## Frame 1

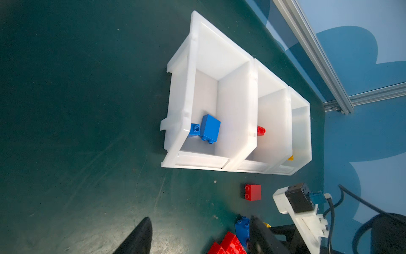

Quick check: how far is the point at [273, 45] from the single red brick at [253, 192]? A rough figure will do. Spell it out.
sixteen inches

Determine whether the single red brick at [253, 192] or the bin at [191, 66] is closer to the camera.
the bin

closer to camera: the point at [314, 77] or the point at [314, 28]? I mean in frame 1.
the point at [314, 28]

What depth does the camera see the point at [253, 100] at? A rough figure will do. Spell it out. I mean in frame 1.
nine inches

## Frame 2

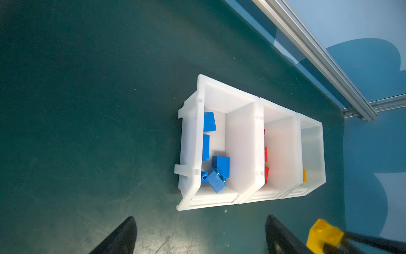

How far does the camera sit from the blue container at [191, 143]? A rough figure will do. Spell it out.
eight inches

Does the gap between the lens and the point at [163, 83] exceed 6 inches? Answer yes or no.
yes

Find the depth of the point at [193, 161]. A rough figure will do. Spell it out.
seven inches

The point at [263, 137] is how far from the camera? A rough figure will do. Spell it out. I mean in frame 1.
thirteen inches

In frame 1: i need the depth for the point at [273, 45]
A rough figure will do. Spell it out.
seventeen inches

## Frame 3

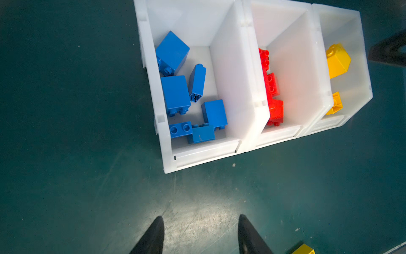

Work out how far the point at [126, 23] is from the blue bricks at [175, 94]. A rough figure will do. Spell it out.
five inches

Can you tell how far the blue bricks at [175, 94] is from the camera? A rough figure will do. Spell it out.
seven inches

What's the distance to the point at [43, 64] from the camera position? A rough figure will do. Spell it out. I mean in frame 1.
six inches

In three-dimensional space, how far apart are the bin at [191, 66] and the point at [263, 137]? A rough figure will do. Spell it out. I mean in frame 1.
nine inches

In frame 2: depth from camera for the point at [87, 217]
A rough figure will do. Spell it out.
seven inches

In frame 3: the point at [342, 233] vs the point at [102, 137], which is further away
the point at [342, 233]

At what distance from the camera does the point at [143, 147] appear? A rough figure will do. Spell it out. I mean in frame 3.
eight inches

